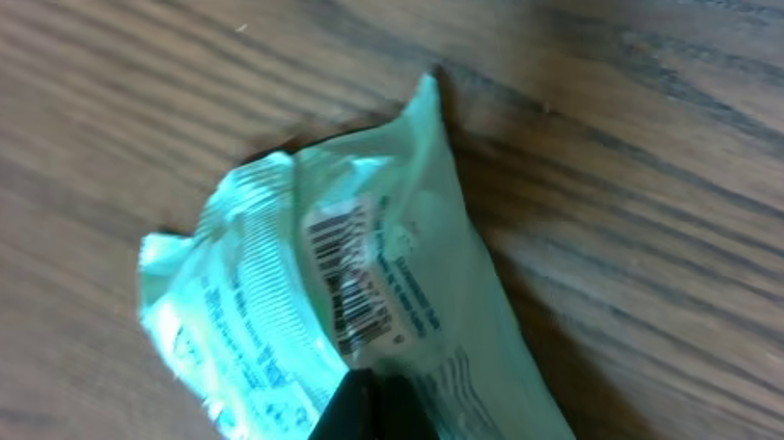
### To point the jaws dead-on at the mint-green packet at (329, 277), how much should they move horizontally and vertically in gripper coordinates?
left: 0.008 m, then up: 0.021 m

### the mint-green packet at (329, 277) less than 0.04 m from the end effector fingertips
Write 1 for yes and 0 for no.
1

